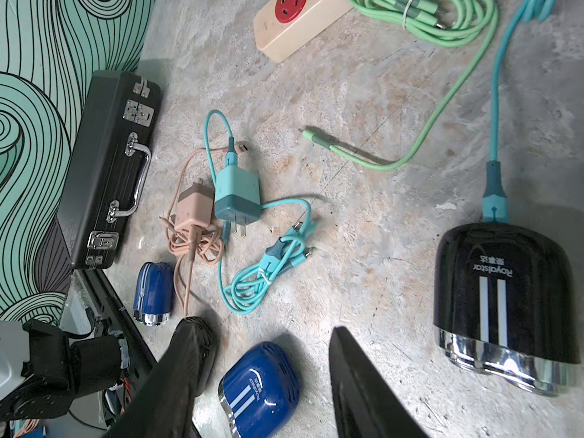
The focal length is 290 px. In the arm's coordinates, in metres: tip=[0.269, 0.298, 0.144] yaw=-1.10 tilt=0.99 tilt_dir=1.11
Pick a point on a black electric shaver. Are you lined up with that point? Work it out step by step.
Black electric shaver: at (505, 294)
Spot straight below the gripper: (400, 304)
Gap right in the picture ≈ 0.058 m
Gap up in the picture ≈ 0.011 m
Picture right, in the arm's axes = (cos(yaw), sin(yaw)) = (cos(-1.10), sin(-1.10)) = (0.454, -0.891)
Picture up, in the arm's axes = (-sin(yaw), cos(yaw)) = (0.891, 0.454)
Move = gap right × picture right + gap up × picture up = 0.058 × (0.454, -0.891) + 0.011 × (0.891, 0.454) = (0.036, -0.047) m
Goal = tip + move = (0.269, 0.298) + (0.036, -0.047) = (0.305, 0.251) m
Distance to move = √(0.036² + (-0.047)²) = 0.059 m
Lined up (within 0.02 m)? 0.059 ≥ 0.02, so no
